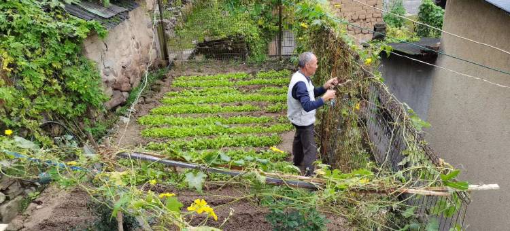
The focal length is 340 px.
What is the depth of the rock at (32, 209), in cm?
363.7
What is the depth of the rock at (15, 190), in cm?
373.4
